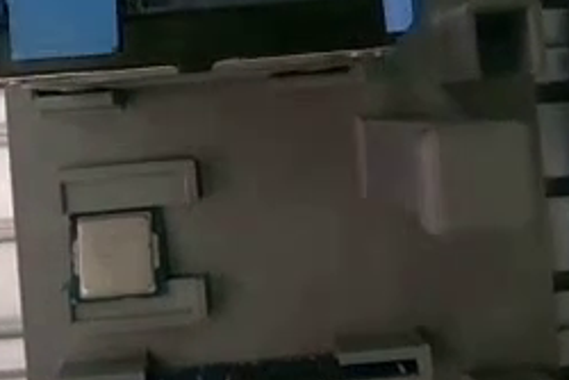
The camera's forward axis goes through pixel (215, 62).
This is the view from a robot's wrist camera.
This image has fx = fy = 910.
[request] Provide the 3D position vector of the disk in the camera's frame, axes x right, y down, z forward, in mm.
[reply] -4, -11, 224
[request] Determine the vector, in mm, from the camera's origin to the processor chip, with components along x right, y down, z forward.
[reply] -41, 76, 358
